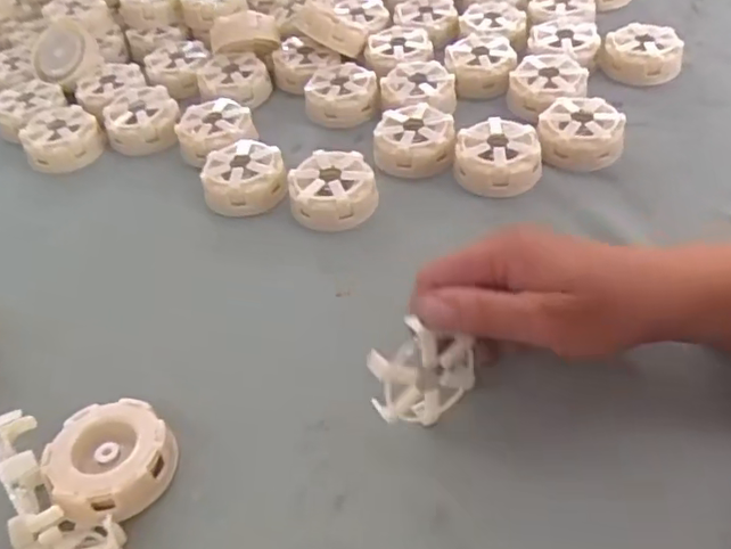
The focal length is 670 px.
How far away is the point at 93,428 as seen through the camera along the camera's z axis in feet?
1.14

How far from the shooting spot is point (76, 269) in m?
0.46

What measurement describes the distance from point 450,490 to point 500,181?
224mm

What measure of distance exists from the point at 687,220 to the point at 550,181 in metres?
0.09

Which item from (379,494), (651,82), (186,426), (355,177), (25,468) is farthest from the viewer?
(651,82)

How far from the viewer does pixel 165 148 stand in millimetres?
533

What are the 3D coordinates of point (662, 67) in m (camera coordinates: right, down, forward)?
(0.236, -0.165, 0.527)

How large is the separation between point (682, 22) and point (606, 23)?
0.07 m

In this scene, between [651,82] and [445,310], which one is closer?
[445,310]

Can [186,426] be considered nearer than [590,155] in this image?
Yes

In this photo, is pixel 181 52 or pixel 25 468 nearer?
pixel 25 468

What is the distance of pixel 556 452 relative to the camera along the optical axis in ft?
1.11

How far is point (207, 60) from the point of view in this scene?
57.3cm

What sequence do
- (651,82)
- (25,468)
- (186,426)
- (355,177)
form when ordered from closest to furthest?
(25,468) < (186,426) < (355,177) < (651,82)

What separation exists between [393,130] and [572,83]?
0.15 metres

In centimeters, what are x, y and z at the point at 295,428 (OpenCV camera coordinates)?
(-3.8, 8.4, 36.7)

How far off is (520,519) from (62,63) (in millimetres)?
522

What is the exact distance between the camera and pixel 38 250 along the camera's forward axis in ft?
1.53

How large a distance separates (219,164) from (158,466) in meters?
0.23

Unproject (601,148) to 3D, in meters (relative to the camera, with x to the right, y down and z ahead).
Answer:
(0.168, -0.089, 0.470)

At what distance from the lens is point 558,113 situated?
1.597 ft

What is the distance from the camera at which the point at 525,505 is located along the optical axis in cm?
32.3

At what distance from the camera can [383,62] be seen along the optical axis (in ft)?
1.84
